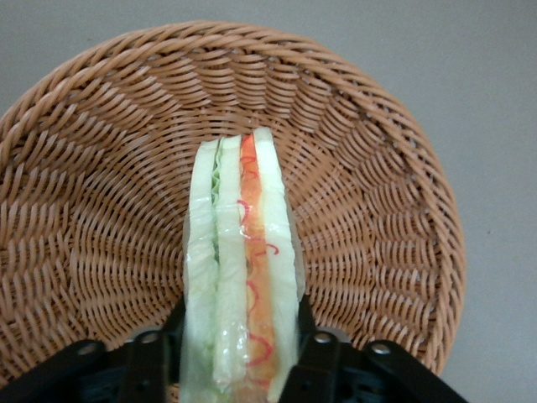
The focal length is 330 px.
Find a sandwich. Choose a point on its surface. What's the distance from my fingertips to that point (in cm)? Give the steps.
Where the fingertips would meet: pixel (246, 310), depth ~ 16.3 cm
Sandwich: pixel (239, 260), depth ~ 14.1 cm
Forward = object depth - fingertip depth = 14.1 - 16.3 = -2.2 cm
Right of the fingertips ~ -0.1 cm
Down from the fingertips ~ -2.9 cm
Total distance = sqrt(forward**2 + right**2 + down**2) = sqrt((-2.2)**2 + (-0.1)**2 + (-2.9)**2) = 3.6 cm
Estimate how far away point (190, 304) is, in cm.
13.5
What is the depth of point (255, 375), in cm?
12.4
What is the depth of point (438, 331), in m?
0.19
